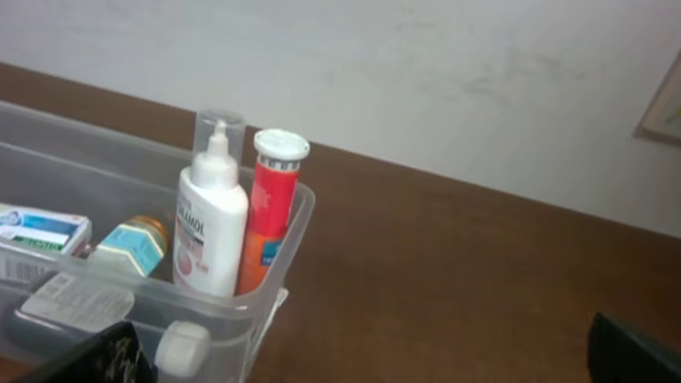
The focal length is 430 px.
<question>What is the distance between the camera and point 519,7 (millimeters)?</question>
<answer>503 mm</answer>
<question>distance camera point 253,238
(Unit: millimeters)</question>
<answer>288 mm</answer>
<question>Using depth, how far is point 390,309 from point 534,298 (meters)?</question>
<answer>0.156 m</answer>
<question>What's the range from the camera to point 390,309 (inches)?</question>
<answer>14.3 in</answer>
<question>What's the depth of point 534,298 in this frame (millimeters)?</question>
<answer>416 mm</answer>
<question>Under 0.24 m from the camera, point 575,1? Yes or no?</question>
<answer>No</answer>
